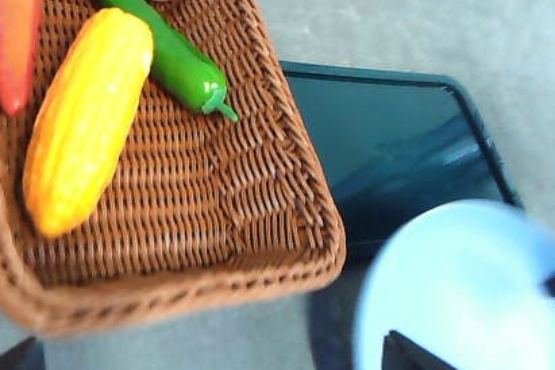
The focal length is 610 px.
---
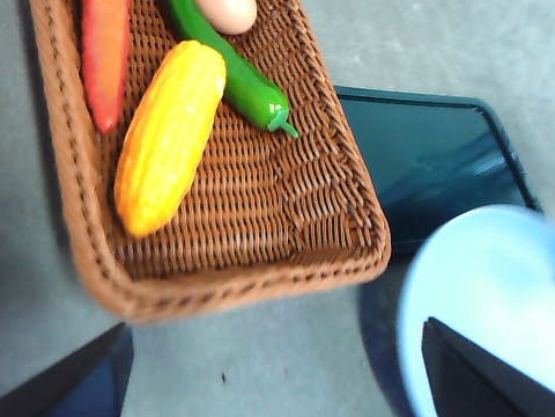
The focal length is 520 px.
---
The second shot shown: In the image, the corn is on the left.
